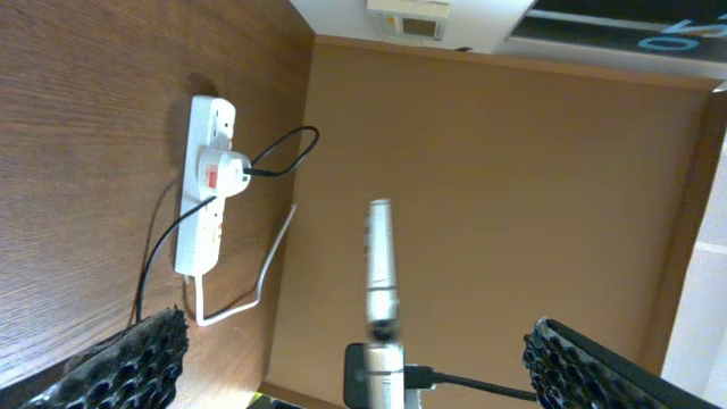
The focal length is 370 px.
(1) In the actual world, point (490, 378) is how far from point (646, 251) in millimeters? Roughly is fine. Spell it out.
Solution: four hundred one millimetres
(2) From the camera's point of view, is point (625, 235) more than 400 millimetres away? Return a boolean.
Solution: true
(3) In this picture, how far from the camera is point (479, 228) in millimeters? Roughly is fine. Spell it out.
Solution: seven hundred fifty-two millimetres
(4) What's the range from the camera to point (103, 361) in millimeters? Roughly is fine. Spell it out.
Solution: sixty-six millimetres
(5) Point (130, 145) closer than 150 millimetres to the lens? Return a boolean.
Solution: false
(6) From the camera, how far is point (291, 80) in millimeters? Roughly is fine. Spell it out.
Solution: six hundred seventy-nine millimetres
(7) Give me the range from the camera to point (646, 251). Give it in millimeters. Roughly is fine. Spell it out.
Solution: seven hundred seven millimetres
